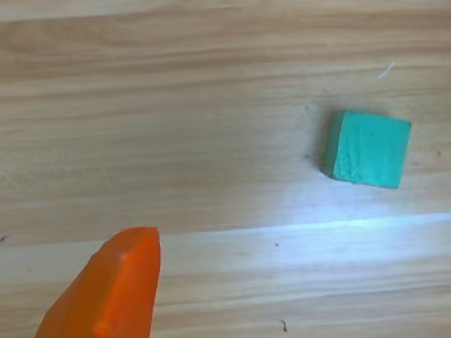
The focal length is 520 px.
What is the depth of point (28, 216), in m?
0.330
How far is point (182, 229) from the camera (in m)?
0.338
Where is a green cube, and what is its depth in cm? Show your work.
Location: (369, 148)
Edge pixels: (357, 184), (369, 111)
Span in pixels = √((369 - 357)² + (184 - 111)²) = 74 px
Physical span ≈ 4.2 cm
Depth = focal length × physical span / span in pixels = 520 × 4.2 / 74 = 29.5 cm
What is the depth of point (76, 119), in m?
0.323
